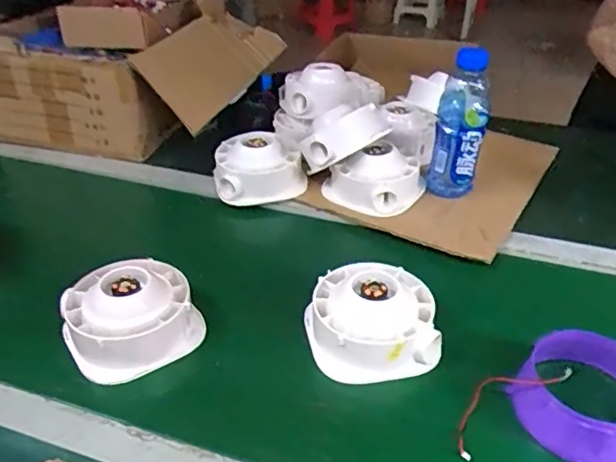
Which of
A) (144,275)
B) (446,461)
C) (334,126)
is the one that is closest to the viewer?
(144,275)

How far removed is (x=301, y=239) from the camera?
2.682 feet

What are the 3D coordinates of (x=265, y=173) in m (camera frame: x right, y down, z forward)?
(-0.062, -0.083, 0.830)

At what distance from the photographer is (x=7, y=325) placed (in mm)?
763

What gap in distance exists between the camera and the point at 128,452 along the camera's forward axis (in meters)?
0.50

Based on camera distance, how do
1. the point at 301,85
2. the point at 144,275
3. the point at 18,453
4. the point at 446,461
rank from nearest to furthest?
the point at 18,453
the point at 144,275
the point at 446,461
the point at 301,85

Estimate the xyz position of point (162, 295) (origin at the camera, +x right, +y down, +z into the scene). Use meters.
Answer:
(-0.157, 0.070, 0.612)

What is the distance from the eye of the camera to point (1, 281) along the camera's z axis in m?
0.77

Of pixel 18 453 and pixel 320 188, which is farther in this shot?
pixel 320 188

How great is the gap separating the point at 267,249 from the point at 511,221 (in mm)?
339

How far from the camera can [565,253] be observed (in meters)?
0.75

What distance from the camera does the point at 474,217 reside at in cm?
73.8

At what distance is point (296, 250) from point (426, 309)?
0.26 m

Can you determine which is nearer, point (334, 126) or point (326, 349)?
point (326, 349)

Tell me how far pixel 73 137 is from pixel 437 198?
0.66m

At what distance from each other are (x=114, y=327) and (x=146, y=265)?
96mm

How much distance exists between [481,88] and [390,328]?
0.37 meters

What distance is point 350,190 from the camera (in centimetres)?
79.4

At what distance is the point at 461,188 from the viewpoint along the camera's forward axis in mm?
826

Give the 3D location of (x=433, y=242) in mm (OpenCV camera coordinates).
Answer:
(160, 14, 724)

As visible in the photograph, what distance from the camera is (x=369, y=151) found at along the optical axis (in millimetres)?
800

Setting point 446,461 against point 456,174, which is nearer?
point 446,461

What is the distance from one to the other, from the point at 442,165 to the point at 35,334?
2.001 feet
